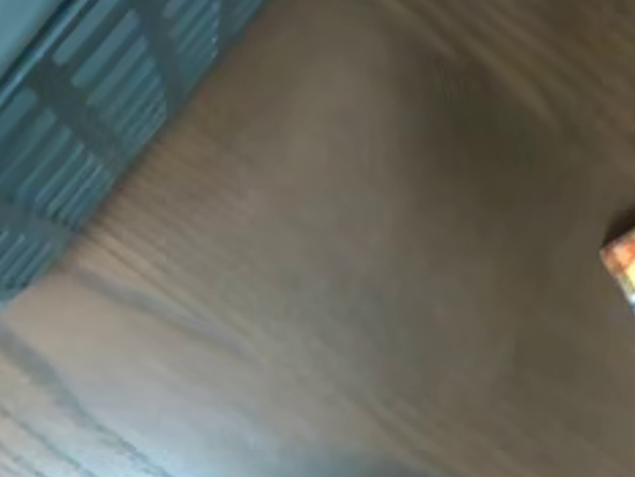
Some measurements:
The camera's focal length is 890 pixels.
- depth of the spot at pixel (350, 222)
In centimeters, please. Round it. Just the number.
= 44
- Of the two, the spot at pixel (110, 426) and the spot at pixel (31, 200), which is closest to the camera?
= spot at pixel (31, 200)
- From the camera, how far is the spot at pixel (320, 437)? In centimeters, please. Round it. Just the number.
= 43
